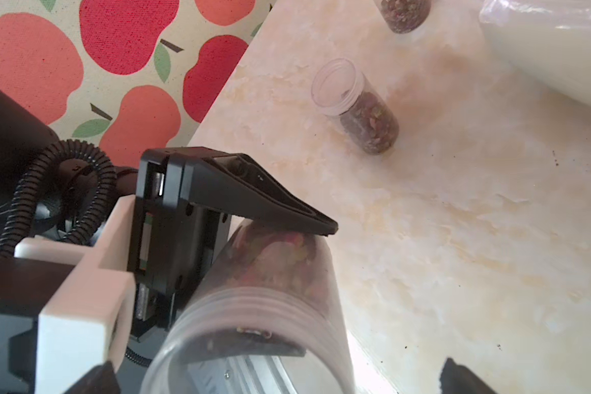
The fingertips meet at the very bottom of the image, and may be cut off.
Approach-axis distance from fingertips to the jar at x=260, y=320, please. Use m.
Answer: The jar at x=260, y=320 is 0.009 m ahead.
How far above or below the gripper's pointing line is the jar at x=260, y=320 in the wrist camera image in m?
Answer: Moving 0.014 m up aligns it.
